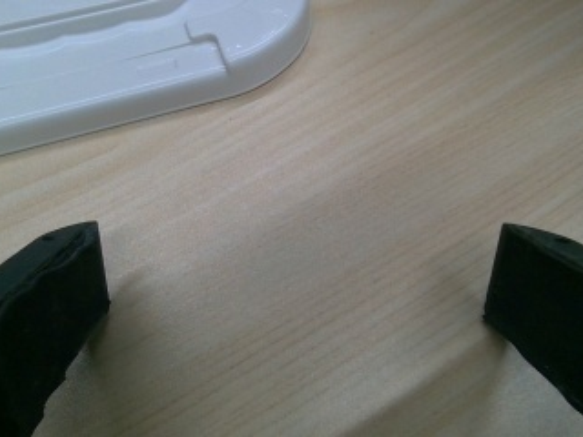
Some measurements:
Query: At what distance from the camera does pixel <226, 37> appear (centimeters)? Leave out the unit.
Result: 12.2
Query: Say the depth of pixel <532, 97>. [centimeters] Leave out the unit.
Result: 13.6
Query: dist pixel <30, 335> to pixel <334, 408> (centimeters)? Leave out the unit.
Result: 6.5
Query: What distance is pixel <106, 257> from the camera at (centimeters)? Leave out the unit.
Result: 10.2
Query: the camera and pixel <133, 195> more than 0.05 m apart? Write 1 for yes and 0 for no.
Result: 1
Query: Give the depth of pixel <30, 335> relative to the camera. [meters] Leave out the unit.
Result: 0.060
